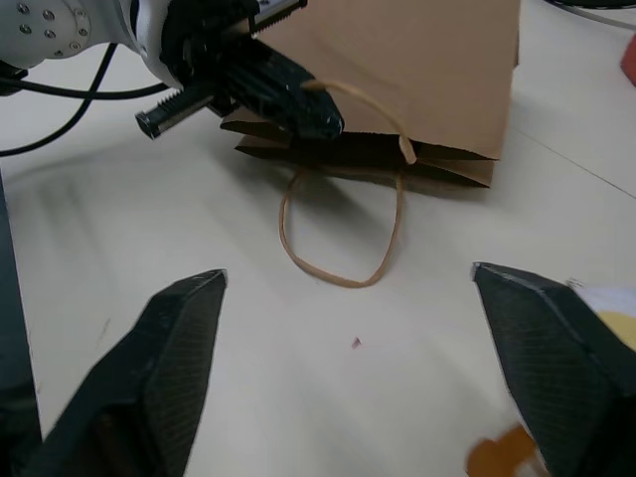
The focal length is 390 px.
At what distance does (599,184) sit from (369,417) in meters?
0.243

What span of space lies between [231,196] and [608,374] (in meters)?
0.261

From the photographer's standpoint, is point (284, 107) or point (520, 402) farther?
point (284, 107)

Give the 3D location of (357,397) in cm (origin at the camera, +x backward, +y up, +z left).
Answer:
(-19.8, -8.1, -2.3)

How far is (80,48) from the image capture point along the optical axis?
0.244 m

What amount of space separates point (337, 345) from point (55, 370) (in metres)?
0.160

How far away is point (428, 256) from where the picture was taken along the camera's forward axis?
25.0cm

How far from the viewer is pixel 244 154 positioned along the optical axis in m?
0.317

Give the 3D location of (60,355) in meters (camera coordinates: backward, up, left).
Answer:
(-0.223, -0.068, 0.146)

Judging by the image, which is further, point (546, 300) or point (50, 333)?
point (50, 333)

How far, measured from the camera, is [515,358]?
0.082 meters

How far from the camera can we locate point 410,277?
0.243 metres

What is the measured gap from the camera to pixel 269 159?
12.31 inches

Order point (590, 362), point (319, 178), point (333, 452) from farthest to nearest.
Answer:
point (319, 178) > point (333, 452) > point (590, 362)

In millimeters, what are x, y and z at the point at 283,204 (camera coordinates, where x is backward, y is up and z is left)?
(-284, 25, 21)

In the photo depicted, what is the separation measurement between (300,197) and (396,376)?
14.1cm

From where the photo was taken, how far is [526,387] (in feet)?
0.258

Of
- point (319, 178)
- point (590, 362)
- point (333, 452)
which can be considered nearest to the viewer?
point (590, 362)

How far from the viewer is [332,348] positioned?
0.712 feet

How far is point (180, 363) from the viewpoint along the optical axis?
69 mm

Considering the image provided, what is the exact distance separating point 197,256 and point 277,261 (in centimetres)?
5.4

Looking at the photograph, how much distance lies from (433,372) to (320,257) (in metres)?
0.096

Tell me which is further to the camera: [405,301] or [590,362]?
[405,301]
